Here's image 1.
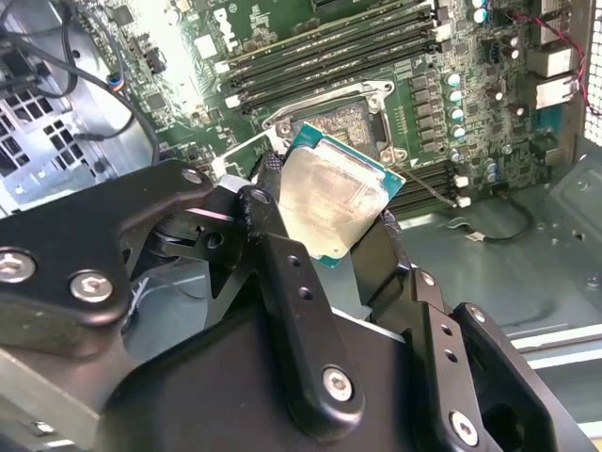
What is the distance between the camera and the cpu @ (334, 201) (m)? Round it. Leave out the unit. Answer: 0.14
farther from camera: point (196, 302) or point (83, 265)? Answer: point (196, 302)
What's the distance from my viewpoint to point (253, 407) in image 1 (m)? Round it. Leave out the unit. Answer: 0.06
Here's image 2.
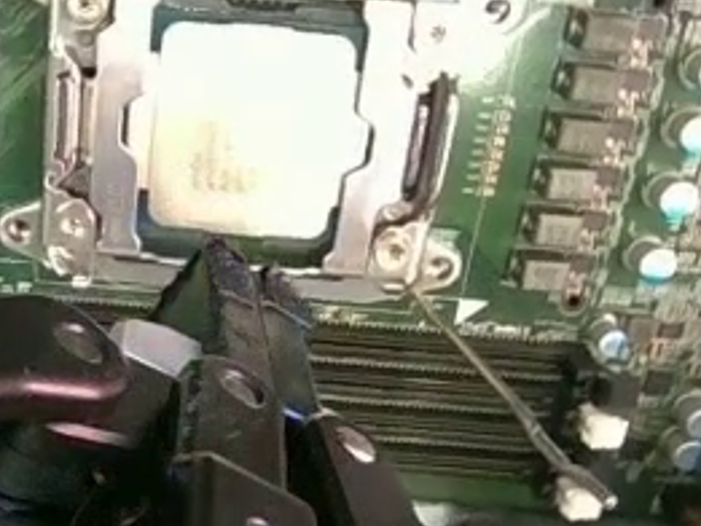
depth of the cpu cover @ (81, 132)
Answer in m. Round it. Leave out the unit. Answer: 0.22
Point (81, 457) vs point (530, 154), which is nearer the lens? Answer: point (81, 457)
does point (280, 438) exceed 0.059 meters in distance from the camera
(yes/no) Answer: yes
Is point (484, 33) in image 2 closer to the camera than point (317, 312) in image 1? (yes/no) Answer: no
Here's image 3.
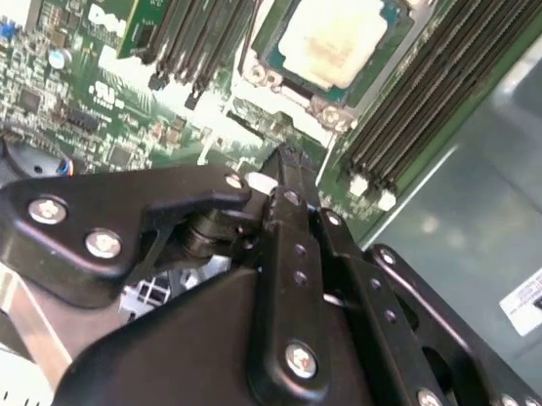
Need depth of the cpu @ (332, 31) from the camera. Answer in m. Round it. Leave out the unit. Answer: 0.19
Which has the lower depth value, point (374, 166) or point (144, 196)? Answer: point (144, 196)
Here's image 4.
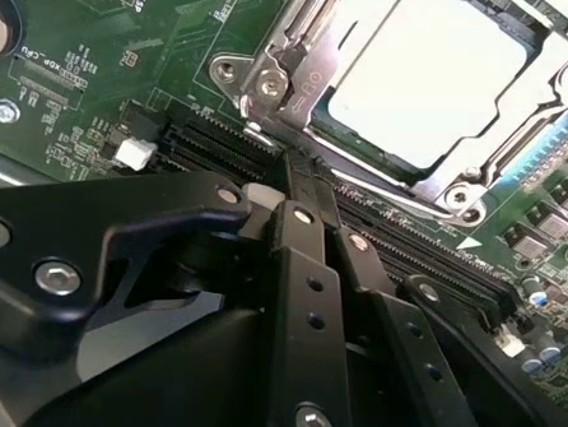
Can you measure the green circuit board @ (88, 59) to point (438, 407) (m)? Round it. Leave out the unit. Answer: 0.13
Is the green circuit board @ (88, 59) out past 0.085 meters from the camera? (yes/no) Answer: yes
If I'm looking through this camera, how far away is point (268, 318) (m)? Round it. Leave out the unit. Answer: 0.08
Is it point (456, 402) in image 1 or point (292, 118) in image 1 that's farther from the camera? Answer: point (292, 118) in image 1
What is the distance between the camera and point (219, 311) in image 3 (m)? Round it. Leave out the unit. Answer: 0.07
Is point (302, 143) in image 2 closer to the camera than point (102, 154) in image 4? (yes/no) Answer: no
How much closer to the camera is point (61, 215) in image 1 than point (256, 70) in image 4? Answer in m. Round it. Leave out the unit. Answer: 0.07
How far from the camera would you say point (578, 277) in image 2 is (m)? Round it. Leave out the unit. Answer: 0.25
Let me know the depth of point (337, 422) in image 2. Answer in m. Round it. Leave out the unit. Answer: 0.13
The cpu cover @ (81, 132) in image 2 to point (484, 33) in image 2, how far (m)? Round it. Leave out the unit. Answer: 0.08
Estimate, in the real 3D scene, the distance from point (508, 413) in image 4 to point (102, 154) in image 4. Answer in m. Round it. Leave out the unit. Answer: 0.13
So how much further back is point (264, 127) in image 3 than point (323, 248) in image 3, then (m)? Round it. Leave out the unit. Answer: 0.11
